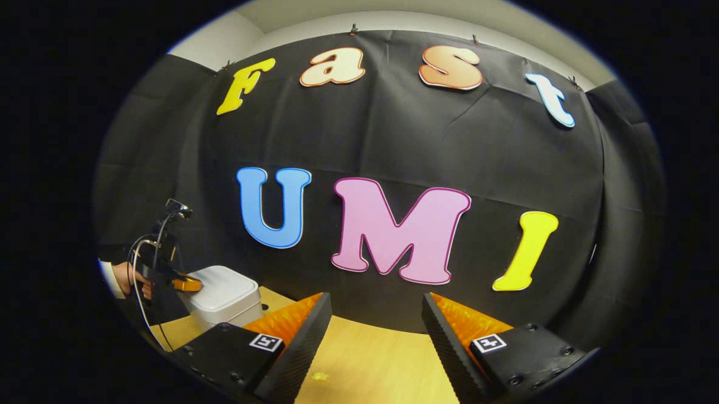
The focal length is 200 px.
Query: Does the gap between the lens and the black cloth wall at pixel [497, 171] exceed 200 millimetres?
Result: yes
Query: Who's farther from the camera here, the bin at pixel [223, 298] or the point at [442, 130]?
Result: point at [442, 130]
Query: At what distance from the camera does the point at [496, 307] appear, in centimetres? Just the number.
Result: 42.8
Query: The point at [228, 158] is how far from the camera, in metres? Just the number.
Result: 0.639
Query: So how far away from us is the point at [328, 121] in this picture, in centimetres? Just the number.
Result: 53.6
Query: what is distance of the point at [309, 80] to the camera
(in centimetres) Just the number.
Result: 55.4
